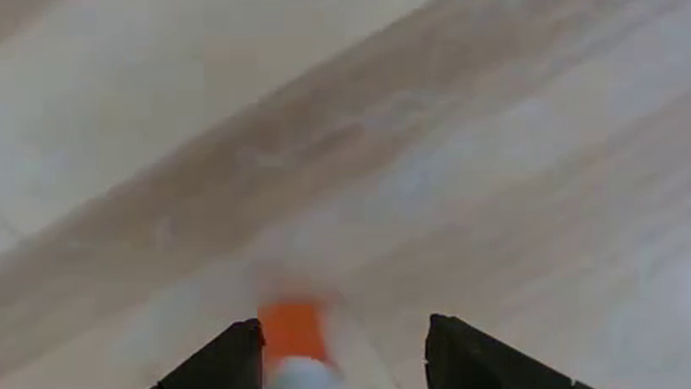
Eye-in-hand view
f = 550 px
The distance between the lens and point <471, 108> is 4.9 inches.
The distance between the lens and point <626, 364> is 6.0 inches.
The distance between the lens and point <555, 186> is 5.3 inches.
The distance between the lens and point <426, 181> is 5.1 inches.
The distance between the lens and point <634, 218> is 5.5 inches.
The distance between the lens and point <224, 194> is 4.8 inches.
